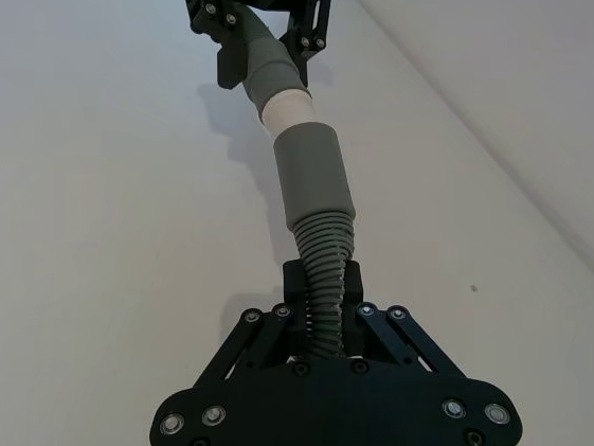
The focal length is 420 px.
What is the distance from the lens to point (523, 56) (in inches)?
18.70

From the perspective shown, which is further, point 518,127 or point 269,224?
point 518,127

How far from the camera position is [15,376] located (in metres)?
0.176

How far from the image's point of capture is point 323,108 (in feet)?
1.406

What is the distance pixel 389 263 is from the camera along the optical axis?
0.321 metres

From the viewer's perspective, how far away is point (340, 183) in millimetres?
182

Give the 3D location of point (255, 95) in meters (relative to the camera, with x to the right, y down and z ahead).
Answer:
(-0.021, -0.066, 0.218)

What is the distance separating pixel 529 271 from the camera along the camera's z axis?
14.52 inches

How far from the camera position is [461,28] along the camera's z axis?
0.538 metres

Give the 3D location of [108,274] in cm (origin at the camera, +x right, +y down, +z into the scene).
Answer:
(-9.9, 2.7, 21.9)

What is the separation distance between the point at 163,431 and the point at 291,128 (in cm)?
13.6

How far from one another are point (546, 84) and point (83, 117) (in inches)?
18.42

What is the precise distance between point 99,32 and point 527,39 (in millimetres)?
450

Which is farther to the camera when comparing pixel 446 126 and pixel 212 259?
pixel 446 126

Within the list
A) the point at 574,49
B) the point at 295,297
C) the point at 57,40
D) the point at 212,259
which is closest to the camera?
the point at 295,297

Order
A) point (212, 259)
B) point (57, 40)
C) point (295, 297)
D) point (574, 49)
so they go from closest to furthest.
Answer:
point (295, 297)
point (212, 259)
point (57, 40)
point (574, 49)

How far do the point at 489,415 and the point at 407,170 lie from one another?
327mm

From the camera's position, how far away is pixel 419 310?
297 mm

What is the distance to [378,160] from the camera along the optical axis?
405 mm

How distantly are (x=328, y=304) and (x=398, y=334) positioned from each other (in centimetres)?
2.9

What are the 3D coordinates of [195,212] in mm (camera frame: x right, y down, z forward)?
(-65, -7, 270)

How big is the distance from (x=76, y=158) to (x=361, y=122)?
0.278 metres
